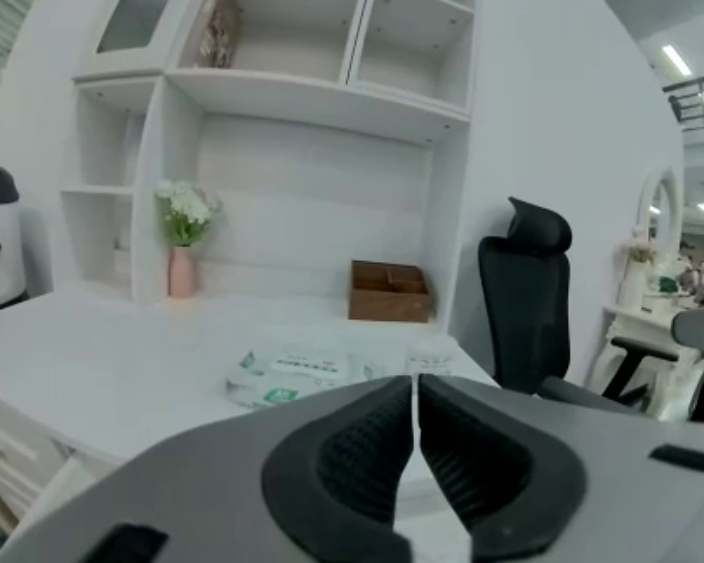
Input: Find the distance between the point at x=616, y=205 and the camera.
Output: 0.796 m.
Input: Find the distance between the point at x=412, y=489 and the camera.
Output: 0.219 m.
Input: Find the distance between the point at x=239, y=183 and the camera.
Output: 0.694 m.
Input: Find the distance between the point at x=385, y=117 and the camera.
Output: 0.549 m.
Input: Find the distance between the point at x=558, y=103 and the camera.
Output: 0.674 m.
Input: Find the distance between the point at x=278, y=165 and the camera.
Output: 0.691 m.
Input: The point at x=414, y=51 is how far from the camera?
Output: 0.613 m.
